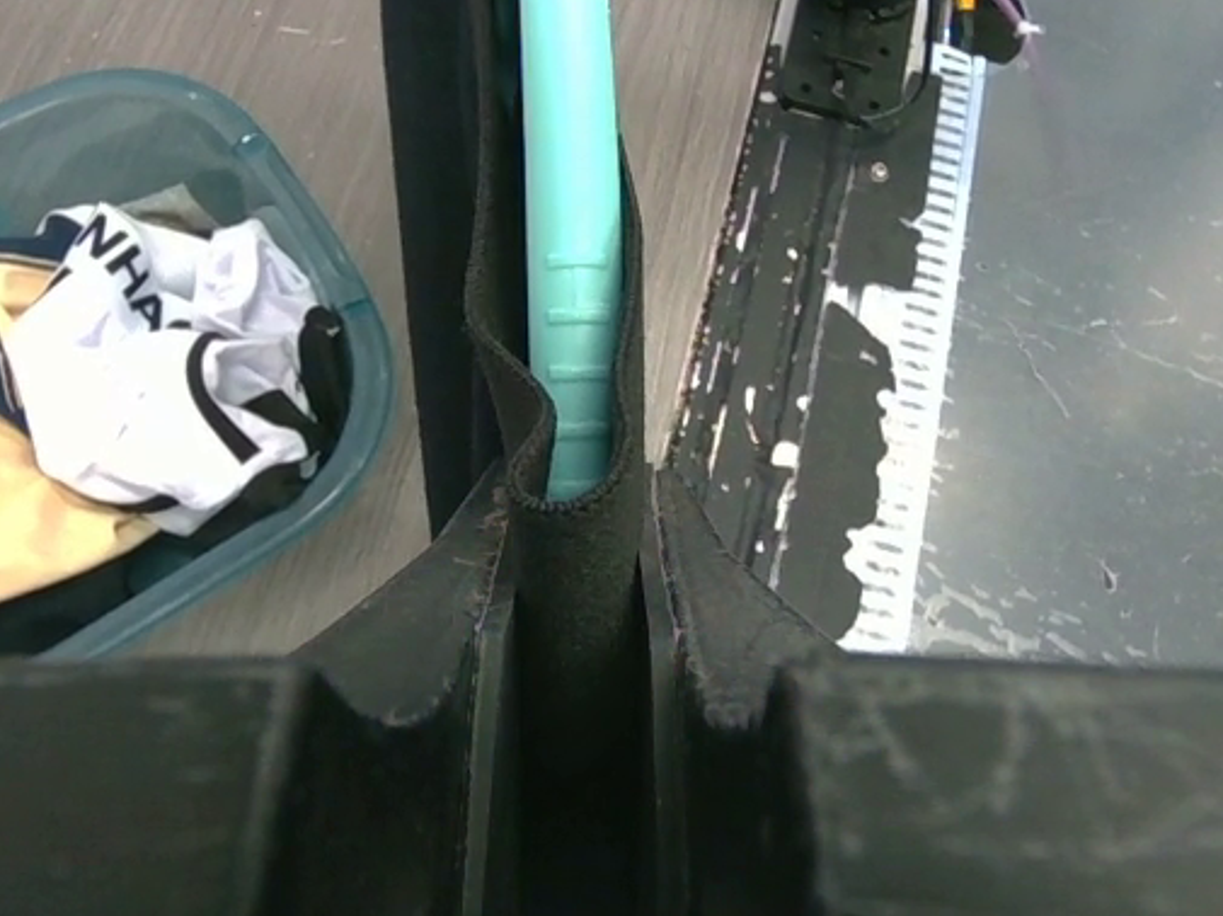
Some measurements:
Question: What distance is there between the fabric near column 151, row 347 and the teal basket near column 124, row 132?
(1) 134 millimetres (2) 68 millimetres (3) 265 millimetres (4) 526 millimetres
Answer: (1)

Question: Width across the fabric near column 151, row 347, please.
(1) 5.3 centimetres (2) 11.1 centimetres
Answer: (2)

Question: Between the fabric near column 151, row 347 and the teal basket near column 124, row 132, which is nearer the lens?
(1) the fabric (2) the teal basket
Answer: (1)

